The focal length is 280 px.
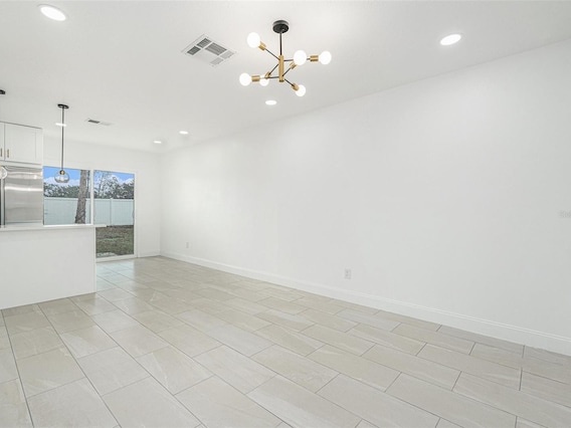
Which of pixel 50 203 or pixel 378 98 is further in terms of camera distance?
pixel 50 203

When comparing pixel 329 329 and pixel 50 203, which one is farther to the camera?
pixel 50 203

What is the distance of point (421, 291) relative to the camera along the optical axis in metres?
3.36

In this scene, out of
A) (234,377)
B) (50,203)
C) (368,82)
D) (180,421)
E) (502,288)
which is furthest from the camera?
(50,203)

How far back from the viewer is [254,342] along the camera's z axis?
106 inches

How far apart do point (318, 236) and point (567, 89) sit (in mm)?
2964

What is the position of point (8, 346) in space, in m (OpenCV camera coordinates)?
(-2.54, 1.21, 2.47)

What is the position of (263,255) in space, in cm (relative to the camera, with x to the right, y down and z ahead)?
(-40, 74, 498)

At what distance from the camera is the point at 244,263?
5310mm

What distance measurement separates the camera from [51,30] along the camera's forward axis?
2324mm

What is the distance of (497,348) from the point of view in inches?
106

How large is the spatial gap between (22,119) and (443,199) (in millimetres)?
6476

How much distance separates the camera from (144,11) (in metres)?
2.14

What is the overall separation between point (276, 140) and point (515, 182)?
127 inches

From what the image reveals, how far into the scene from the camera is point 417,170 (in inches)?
133

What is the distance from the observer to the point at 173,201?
7149 mm

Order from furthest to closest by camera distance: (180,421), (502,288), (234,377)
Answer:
(502,288)
(234,377)
(180,421)

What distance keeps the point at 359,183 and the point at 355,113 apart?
96 centimetres

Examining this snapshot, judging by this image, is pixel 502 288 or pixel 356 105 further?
pixel 356 105

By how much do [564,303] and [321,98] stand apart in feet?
11.0

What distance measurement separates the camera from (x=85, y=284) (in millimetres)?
4061

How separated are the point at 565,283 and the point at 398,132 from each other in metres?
2.16

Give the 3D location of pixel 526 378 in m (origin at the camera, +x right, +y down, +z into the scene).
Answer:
(1.83, 1.25, 2.23)
